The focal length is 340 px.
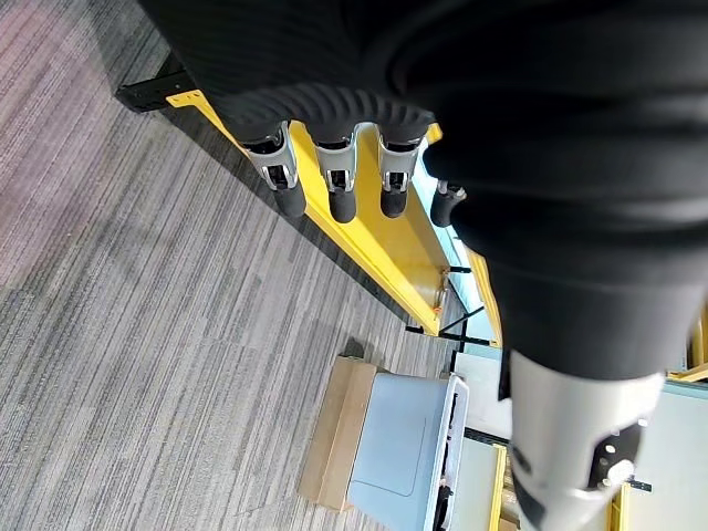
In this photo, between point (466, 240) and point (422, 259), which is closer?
point (466, 240)

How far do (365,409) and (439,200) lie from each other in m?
0.97

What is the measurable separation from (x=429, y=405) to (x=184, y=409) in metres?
0.63

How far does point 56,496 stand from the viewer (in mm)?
530

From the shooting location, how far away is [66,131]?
0.51 meters

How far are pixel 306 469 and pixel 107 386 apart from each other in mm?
643

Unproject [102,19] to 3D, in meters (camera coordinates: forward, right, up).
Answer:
(0.528, -0.399, 0.410)

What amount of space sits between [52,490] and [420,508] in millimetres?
759

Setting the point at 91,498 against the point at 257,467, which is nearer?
the point at 91,498

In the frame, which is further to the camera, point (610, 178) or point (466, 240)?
point (466, 240)

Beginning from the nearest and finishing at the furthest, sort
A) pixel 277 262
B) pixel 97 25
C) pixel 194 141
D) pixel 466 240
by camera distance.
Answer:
pixel 466 240 → pixel 97 25 → pixel 194 141 → pixel 277 262

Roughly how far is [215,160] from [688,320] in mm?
781

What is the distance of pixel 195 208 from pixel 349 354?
2.333 ft

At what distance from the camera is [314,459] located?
1.03m

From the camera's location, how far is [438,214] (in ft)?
0.59

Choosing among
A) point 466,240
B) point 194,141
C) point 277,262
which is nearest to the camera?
point 466,240

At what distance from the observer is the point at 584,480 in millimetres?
65

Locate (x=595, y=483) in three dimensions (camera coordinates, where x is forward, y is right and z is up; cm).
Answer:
(6.5, 4.4, -3.7)

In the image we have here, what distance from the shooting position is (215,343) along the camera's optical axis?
0.74m

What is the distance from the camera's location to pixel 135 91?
555 millimetres

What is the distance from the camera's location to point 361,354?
126.9 centimetres

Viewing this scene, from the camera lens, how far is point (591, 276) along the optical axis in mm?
49

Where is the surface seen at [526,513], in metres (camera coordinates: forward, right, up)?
(0.077, 0.036, -0.051)
